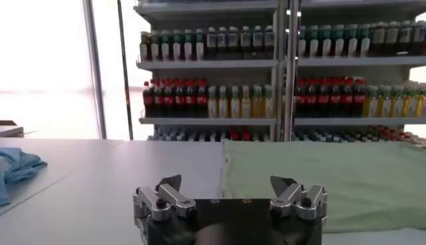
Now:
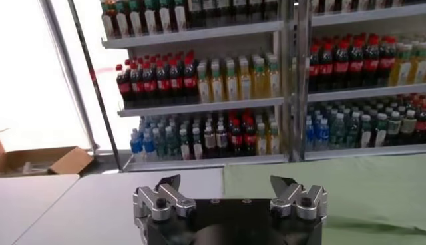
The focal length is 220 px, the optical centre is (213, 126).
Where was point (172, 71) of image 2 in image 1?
[188, 90]
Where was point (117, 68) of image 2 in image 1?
[145, 84]
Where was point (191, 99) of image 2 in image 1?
[201, 114]
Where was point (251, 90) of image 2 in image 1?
[250, 110]
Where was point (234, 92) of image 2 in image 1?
[236, 111]
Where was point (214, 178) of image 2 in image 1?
[217, 145]
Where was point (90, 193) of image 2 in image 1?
[135, 147]
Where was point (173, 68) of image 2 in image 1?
[189, 88]
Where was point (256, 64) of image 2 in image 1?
[255, 91]
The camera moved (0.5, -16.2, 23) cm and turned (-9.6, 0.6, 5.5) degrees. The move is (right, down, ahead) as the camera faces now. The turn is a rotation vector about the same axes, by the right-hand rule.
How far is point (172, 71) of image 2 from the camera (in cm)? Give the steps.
Match in image 1: (188, 90)
Lens distortion: small
With the camera's turn undone = (188, 90) rotated by (9.6, -0.6, -5.5) degrees = (179, 54)
Disparity in y = 54 - 71 = -17 px
Pixels from centre = 54 - 126 = -72 px
Depth = (focal length * move down - pixels from centre * move ahead) / disparity = (220 * (-16.2) - (-72) * 23) / (-17) = (-3564 - (-1656)) / (-17) = -1908 / (-17) = 112.2 cm
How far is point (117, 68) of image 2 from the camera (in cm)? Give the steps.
Match in image 1: (145, 84)
Lens distortion: small
With the camera's turn undone = (145, 84) rotated by (9.6, -0.6, -5.5) degrees = (134, 51)
Disparity in x = 134 - 117 = 17 px
Pixels from centre = 134 - 213 = -79 px
Depth = (focal length * move right - pixels from centre * move ahead) / disparity = (220 * 0.5 - (-79) * 23) / 17 = (110 - (-1817)) / 17 = 1927 / 17 = 113.4 cm
